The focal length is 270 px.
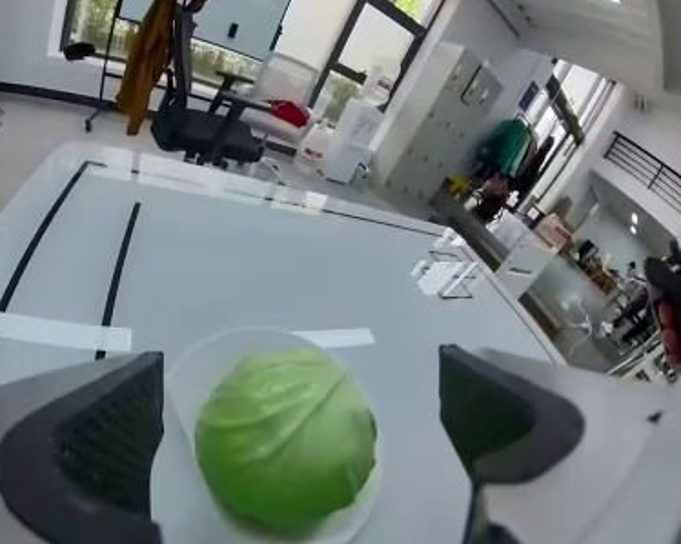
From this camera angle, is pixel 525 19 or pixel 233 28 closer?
pixel 233 28

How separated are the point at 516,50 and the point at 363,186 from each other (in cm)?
292.8

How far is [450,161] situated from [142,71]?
3.30m

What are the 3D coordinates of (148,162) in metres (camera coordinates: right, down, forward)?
(-0.254, -0.139, 0.291)

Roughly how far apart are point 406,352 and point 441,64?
10.289 ft

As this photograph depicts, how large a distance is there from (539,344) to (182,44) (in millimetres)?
1469

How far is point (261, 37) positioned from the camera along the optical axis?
5.021ft

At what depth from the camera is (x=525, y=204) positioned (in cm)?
602.1

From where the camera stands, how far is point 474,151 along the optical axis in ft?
11.80

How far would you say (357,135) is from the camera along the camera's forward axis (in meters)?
2.44

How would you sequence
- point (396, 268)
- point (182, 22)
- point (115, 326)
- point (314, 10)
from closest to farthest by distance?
point (115, 326) < point (396, 268) < point (182, 22) < point (314, 10)

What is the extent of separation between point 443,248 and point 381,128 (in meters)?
3.00

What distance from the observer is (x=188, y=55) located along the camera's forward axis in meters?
0.91

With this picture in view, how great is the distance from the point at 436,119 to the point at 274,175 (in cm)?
186.7

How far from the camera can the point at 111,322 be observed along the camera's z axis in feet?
0.51

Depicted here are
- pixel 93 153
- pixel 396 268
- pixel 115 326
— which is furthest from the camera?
pixel 396 268

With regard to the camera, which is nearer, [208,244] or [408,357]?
[208,244]

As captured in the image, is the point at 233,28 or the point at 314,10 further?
the point at 314,10

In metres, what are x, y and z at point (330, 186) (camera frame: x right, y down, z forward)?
(-0.088, -0.846, 2.640)

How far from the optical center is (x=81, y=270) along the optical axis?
0.16 metres

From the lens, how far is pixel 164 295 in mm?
195

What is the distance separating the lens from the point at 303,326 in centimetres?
25.7

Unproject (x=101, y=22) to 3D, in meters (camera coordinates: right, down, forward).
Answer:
(-2.070, -2.139, 1.236)
